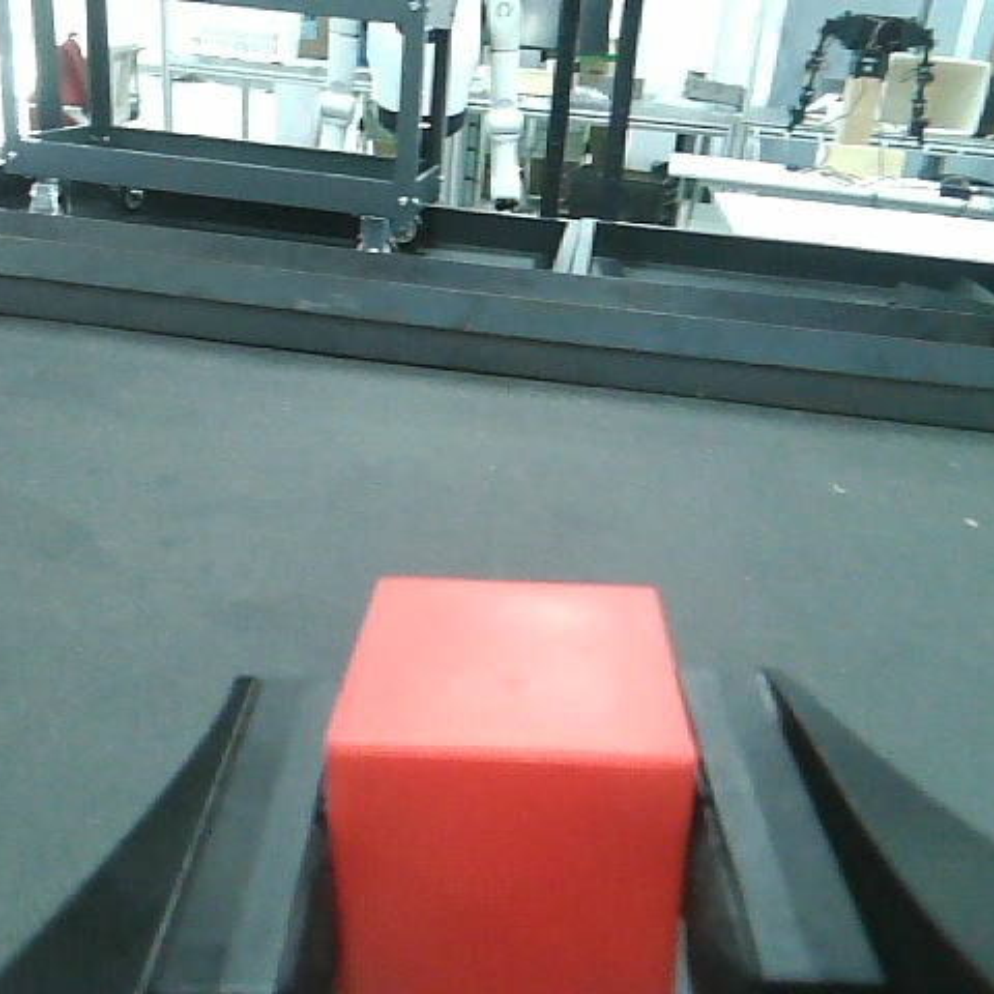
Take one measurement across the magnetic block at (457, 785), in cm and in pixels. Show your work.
Real size ≈ 3.4 cm
Endpoints: (326, 785), (694, 785)
Apparent size = 694 - 326 = 368 px
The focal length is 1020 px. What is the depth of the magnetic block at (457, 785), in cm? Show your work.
Distance from the camera = focal length * real size / apparent size = 1020 * 3.4 / 368 = 9.4 cm
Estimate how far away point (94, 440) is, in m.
0.762
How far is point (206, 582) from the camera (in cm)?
59.6
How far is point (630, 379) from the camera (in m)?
0.961
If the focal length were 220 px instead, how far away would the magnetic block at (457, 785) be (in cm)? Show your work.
Distance from the camera = focal length * real size / apparent size = 220 * 3.4 / 368 = 2.0 cm
